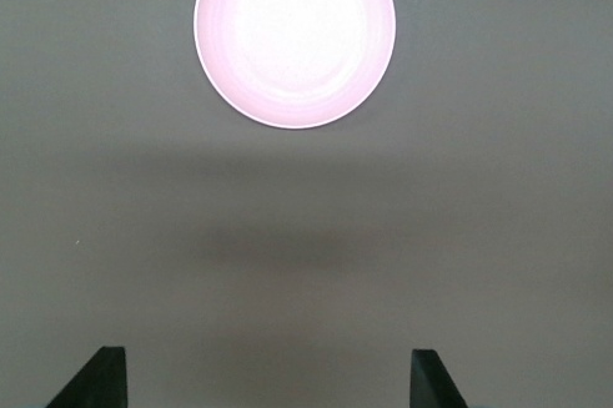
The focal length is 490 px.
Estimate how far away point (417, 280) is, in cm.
55.2
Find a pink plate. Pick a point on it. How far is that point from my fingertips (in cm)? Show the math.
Where the fingertips would meet: at (270, 359), depth: about 16.4 cm
Pink plate: at (295, 8), depth: about 48.7 cm
Ahead = object depth - fingertip depth = 48.7 - 16.4 = 32.3 cm
Right of the fingertips: about 0.4 cm
Down from the fingertips: about -23.2 cm
Total distance = sqrt(ahead^2 + right^2 + down^2) = sqrt(32.3^2 + 0.4^2 + (-23.2)^2) = 39.8 cm
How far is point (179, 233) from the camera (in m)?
0.535
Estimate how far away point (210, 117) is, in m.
0.512
